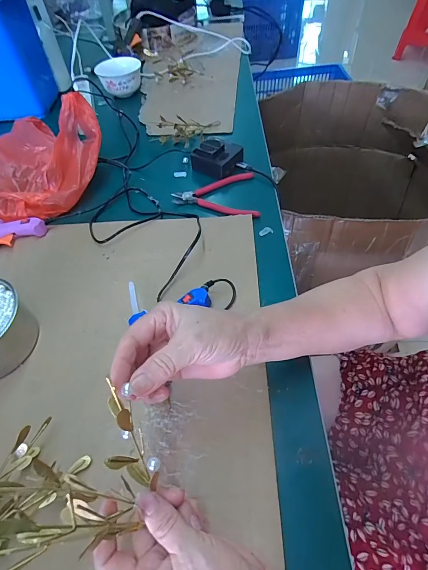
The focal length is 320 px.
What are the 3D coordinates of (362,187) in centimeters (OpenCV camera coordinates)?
(49.8, -32.5, 109.5)

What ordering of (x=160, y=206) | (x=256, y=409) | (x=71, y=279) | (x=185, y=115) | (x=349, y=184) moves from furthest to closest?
(x=349, y=184)
(x=185, y=115)
(x=160, y=206)
(x=71, y=279)
(x=256, y=409)

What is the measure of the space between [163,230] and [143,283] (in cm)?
11.0

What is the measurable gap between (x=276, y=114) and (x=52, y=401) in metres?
0.901

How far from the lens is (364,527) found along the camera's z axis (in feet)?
1.224

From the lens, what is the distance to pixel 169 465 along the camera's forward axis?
32.0 centimetres

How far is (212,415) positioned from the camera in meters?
0.346

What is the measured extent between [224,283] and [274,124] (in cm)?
71.2

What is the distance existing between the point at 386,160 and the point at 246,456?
0.993 meters

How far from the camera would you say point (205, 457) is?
1.064 ft

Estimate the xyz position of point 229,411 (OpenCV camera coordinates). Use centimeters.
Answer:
(1.7, 13.7, 34.7)

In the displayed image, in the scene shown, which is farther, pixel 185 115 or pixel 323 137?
pixel 323 137

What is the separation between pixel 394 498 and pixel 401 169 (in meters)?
0.916

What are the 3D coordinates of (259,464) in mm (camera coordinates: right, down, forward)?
(45, 178, 318)

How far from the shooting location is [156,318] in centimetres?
26.4

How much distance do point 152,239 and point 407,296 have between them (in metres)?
0.354

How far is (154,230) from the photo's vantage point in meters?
0.521

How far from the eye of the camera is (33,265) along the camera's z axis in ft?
1.655

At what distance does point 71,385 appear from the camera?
15.28 inches

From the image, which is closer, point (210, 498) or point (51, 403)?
point (210, 498)

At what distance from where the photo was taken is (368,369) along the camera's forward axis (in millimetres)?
460

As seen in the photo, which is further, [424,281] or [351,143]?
[351,143]

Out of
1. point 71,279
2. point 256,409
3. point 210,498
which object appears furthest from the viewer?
point 71,279
